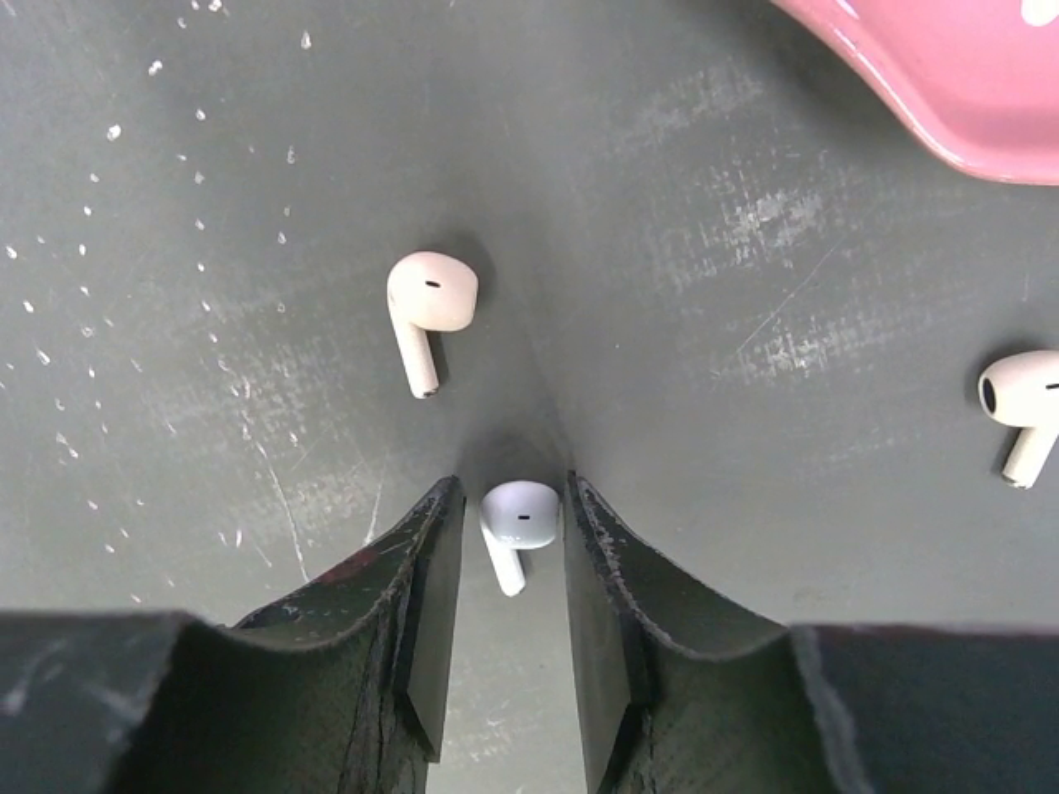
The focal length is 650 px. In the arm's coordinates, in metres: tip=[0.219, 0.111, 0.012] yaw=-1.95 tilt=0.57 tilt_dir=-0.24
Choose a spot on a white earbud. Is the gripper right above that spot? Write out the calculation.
White earbud: pixel (432, 290)
Spot straight below the gripper: (513, 490)
Offset right in the image ≈ -0.014 m
Offset up in the image ≈ 0.047 m
Image right, in the arm's axes = (cos(yaw), sin(yaw)) = (cos(-1.95), sin(-1.95)) = (-0.370, -0.929)
Image up, in the arm's axes = (-sin(yaw), cos(yaw)) = (0.929, -0.370)
Move = offset right × image right + offset up × image up = -0.014 × (-0.370, -0.929) + 0.047 × (0.929, -0.370) = (0.049, -0.004) m
New position = tip + move = (0.219, 0.111) + (0.049, -0.004) = (0.268, 0.107) m
Distance to move = √(0.049² + (-0.004)²) = 0.049 m
Lined up (within 0.02 m)? 0.049 ≥ 0.02, so no
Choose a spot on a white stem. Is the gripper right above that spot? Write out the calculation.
White stem: pixel (1035, 442)
Spot straight below the gripper: (513, 490)
Offset right in the image ≈ 0.111 m
Offset up in the image ≈ 0.016 m
Image right, in the arm's axes = (cos(yaw), sin(yaw)) = (cos(-1.95), sin(-1.95)) = (-0.370, -0.929)
Image up, in the arm's axes = (-sin(yaw), cos(yaw)) = (0.929, -0.370)
Move = offset right × image right + offset up × image up = 0.111 × (-0.370, -0.929) + 0.016 × (0.929, -0.370) = (-0.026, -0.109) m
New position = tip + move = (0.219, 0.111) + (-0.026, -0.109) = (0.193, 0.002) m
Distance to move = √((-0.026)² + (-0.109)²) = 0.112 m
Lined up (within 0.02 m)? 0.112 ≥ 0.02, so no
